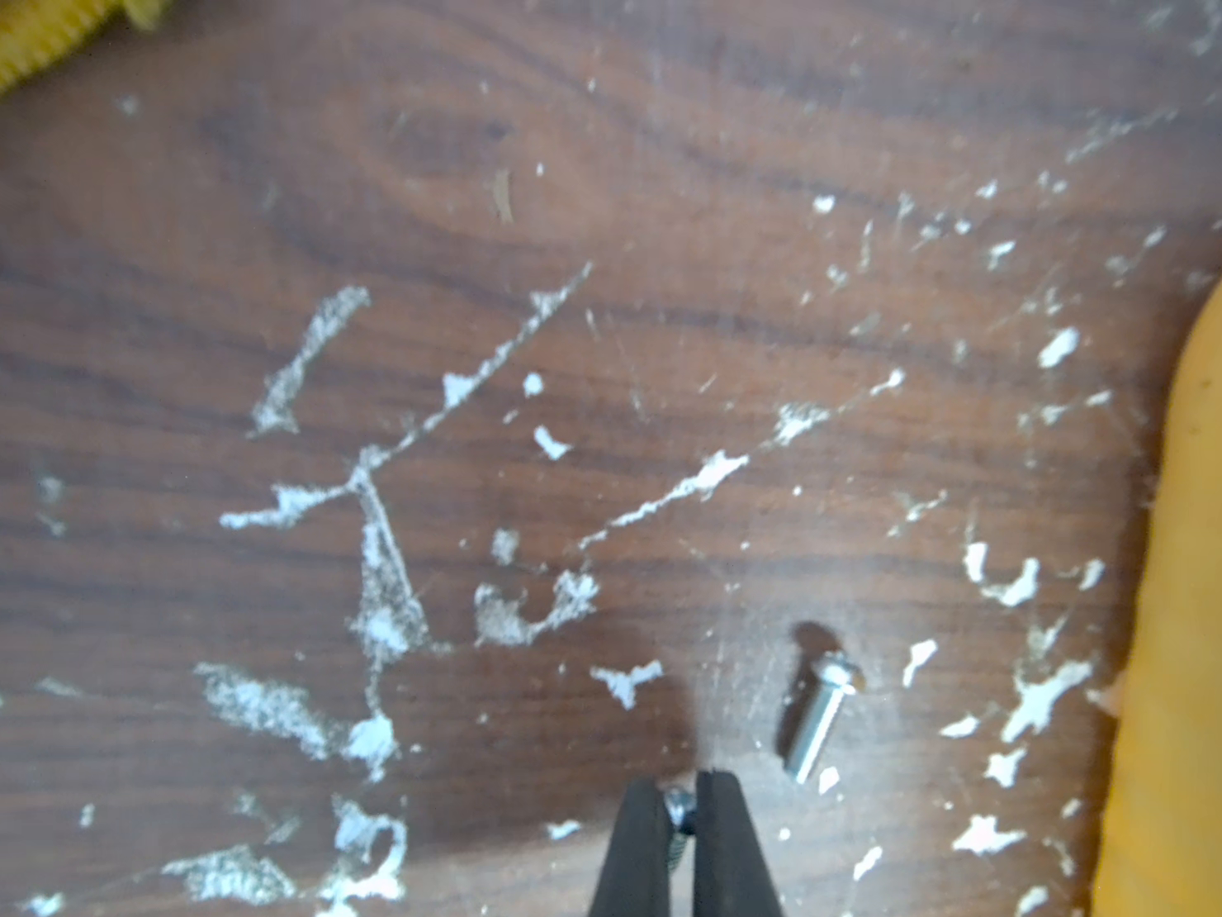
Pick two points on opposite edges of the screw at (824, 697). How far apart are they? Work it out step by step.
Real size: about 2.3 cm
Edge pixels: (786, 762), (848, 660)
Apparent size = sqrt((848 - 786)^2 + (762 - 660)^2) = 119 px
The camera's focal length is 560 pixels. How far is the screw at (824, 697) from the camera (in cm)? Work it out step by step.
Depth = focal length * real size / apparent size = 560 * 2.3 / 119 = 10.8 cm
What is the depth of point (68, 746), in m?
0.088
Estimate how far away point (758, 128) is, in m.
0.088
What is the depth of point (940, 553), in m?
0.105
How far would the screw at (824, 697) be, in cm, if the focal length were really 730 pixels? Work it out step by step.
Depth = focal length * real size / apparent size = 730 * 2.3 / 119 = 14.1 cm
